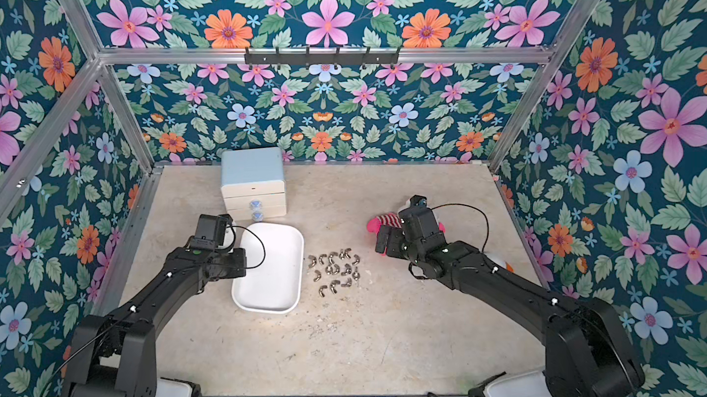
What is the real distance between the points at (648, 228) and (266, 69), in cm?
93.8
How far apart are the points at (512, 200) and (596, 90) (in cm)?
42.3
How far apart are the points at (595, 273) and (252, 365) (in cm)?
83.2
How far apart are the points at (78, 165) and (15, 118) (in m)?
0.22
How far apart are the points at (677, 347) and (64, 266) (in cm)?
127.4
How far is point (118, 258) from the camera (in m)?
1.06
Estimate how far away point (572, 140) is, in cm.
91.3
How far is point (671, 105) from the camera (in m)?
0.67
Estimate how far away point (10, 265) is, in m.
0.71
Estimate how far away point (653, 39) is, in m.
0.70
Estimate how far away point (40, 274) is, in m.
0.79
